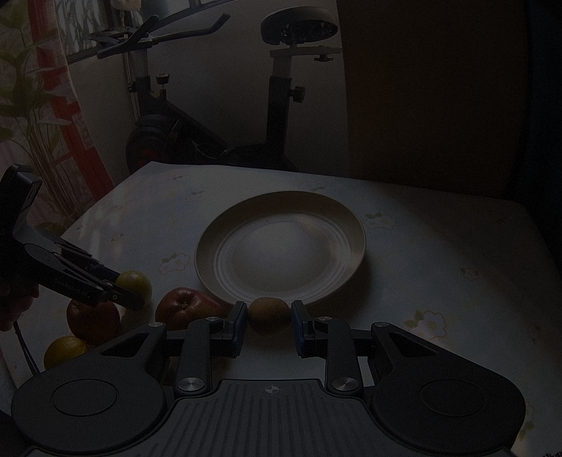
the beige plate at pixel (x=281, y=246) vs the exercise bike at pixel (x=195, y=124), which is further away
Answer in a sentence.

The exercise bike sits farther back.

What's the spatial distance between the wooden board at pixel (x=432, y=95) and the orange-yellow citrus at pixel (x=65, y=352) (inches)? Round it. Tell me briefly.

~22 inches

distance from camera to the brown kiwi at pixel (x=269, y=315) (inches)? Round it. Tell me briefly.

5 inches from the camera.

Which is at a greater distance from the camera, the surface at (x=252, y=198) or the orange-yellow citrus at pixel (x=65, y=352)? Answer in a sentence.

The surface at (x=252, y=198) sits farther back.

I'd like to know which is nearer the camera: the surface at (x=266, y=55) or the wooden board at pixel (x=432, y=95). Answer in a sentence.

The wooden board at pixel (x=432, y=95) is closer to the camera.

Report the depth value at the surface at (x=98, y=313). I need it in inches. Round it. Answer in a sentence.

It's 9 inches away.

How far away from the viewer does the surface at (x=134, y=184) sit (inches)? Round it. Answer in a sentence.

I'd estimate 22 inches.

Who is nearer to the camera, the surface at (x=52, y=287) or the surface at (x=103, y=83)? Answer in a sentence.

The surface at (x=52, y=287) is closer.

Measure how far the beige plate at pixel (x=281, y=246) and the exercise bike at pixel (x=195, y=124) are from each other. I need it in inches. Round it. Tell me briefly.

30 inches or so.

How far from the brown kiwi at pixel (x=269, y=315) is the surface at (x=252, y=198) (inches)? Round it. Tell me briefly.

Just about 10 inches.

